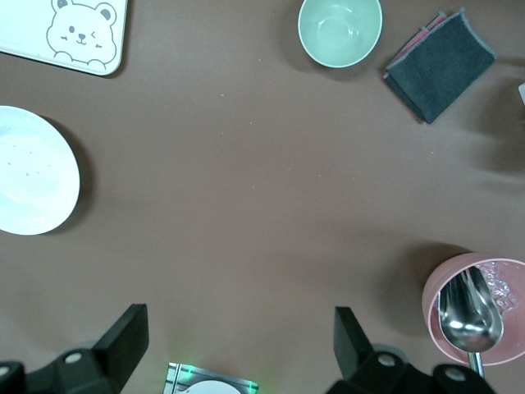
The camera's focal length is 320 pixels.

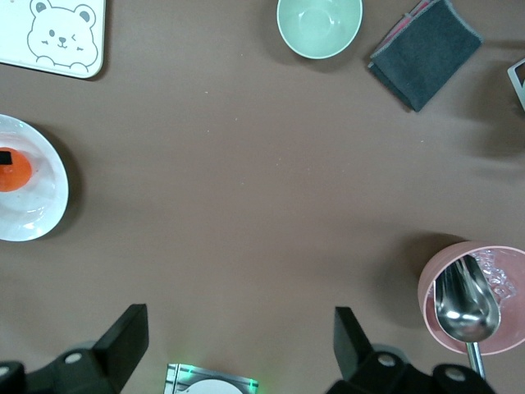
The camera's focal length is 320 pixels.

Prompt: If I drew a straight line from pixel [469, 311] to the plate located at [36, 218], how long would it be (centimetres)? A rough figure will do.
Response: Roughly 78 centimetres in a straight line.

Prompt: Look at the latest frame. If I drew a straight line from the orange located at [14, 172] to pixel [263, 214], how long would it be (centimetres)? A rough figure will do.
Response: 43 centimetres

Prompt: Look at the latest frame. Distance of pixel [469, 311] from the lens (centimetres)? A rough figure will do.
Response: 53 centimetres or so.

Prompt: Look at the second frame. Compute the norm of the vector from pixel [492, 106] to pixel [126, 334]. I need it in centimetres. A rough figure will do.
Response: About 62 centimetres apart.

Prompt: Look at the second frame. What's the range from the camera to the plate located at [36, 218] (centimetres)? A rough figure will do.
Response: Depth: 58 centimetres.

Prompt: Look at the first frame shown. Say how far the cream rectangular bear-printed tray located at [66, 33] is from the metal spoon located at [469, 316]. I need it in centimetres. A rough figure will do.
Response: ~83 centimetres

